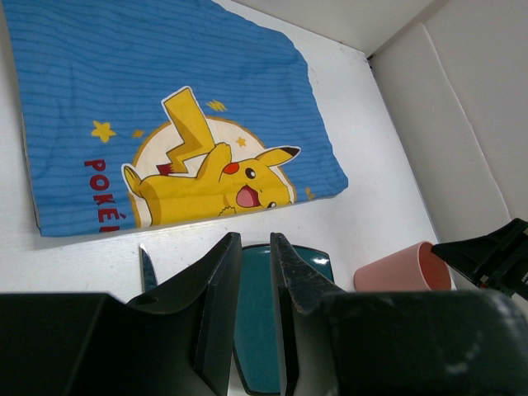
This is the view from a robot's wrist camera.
Fingertips: closer than 20 centimetres to the blue cloth near <97, 61>? Reply YES or NO.
NO
